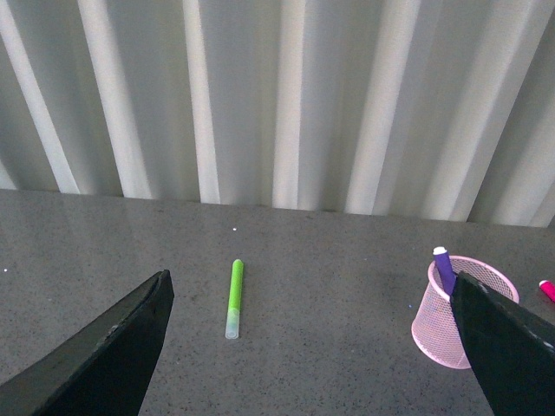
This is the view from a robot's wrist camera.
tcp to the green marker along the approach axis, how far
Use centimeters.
24.6 centimetres
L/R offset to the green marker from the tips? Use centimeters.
left: 6.4 centimetres
